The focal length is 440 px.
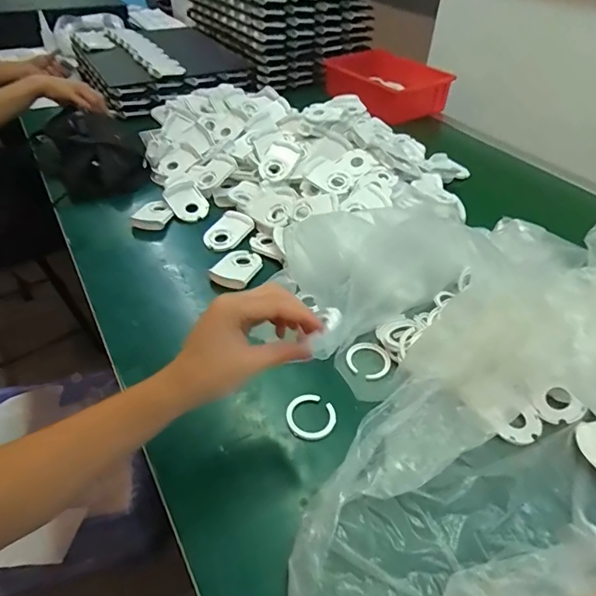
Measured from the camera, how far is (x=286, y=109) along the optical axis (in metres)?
0.94

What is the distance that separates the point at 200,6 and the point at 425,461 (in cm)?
151.2

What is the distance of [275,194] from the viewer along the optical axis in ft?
2.42

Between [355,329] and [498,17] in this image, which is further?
[498,17]

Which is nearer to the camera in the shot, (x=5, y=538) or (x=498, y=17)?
(x=5, y=538)

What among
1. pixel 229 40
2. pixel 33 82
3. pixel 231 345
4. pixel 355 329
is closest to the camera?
pixel 231 345

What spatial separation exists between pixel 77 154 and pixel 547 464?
872 mm

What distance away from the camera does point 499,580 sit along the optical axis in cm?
35.6

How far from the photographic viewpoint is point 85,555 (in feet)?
3.27

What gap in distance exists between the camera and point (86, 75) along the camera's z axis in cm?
121.6

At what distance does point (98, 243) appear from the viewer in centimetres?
69.2

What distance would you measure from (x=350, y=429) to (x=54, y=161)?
2.563 feet

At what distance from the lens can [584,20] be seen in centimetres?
165.5

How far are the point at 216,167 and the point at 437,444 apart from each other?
0.61 metres

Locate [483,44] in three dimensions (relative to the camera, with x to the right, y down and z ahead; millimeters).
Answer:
(736, -1006, 1761)

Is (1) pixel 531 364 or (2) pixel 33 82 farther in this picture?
(2) pixel 33 82

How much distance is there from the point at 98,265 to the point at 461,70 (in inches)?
70.98

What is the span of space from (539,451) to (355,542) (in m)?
0.21

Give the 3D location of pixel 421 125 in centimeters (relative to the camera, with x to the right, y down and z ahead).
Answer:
(32.5, -45.5, 116.9)

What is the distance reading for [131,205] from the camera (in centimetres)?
78.6

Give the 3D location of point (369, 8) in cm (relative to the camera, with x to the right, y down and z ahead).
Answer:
(20.6, -83.2, 126.6)

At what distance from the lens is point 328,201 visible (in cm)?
70.9

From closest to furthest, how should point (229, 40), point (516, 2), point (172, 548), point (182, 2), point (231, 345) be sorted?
point (231, 345) → point (172, 548) → point (229, 40) → point (516, 2) → point (182, 2)
